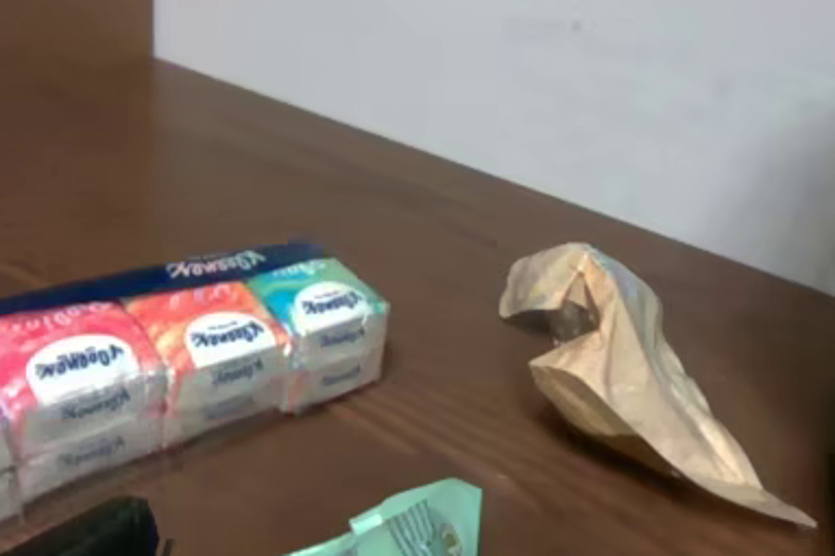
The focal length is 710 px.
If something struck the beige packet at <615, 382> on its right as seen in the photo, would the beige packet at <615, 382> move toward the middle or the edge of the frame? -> the middle
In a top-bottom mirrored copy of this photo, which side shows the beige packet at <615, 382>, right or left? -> right
